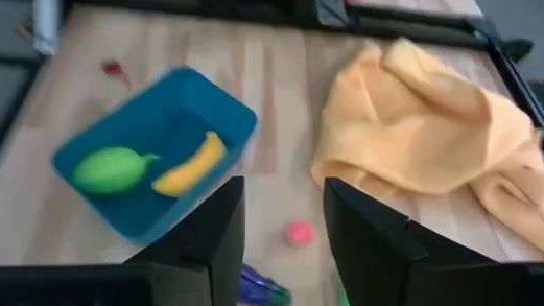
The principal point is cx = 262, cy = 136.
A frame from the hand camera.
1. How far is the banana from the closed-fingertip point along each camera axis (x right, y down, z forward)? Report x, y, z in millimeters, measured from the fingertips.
-97, 32, 256
